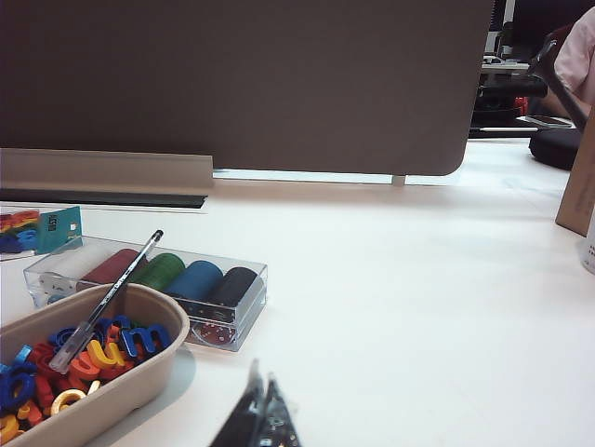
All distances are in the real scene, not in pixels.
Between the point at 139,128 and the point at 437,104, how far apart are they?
19.08 inches

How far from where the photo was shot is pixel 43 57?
654mm

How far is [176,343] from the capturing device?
0.29 metres

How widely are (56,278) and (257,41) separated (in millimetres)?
441

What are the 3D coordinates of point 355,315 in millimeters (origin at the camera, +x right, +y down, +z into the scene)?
(50, 88, 401)

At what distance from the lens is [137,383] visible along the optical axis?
27.0 centimetres

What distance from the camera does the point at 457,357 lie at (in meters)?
0.35

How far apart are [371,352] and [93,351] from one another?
0.21 meters

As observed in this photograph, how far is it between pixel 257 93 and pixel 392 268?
1.192ft

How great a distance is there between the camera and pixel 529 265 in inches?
19.58

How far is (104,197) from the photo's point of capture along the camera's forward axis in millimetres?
654

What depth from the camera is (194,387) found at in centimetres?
31.5

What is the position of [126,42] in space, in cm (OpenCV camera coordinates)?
(-26.6, -27.1, 64.2)

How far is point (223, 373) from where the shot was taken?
32.9cm

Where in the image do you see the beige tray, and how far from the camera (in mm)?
[130,386], 267 mm

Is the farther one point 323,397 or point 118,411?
point 323,397

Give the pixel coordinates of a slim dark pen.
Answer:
(104, 303)

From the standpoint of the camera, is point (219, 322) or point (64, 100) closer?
point (219, 322)
